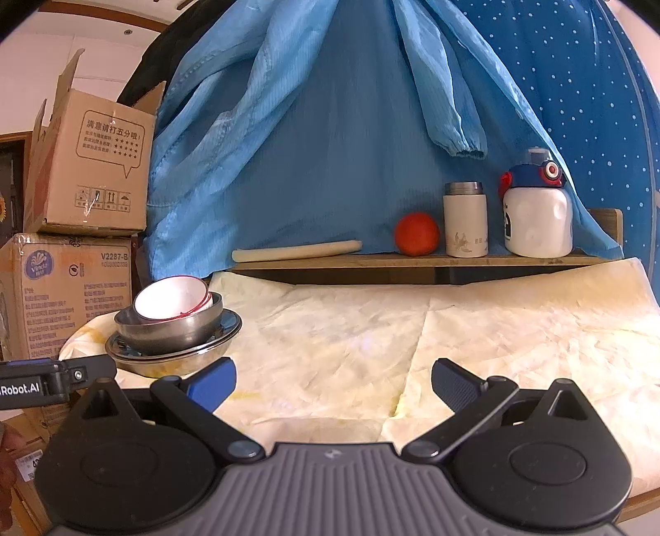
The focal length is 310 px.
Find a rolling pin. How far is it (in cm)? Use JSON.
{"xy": [349, 246], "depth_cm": 53.0}
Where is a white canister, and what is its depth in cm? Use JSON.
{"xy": [464, 200], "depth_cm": 39.7}
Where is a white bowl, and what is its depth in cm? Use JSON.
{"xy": [177, 296], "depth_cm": 31.5}
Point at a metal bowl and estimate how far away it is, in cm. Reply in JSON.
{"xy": [180, 334], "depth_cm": 25.8}
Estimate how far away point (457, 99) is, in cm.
36.6
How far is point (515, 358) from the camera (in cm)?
23.9
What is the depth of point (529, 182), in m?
0.349
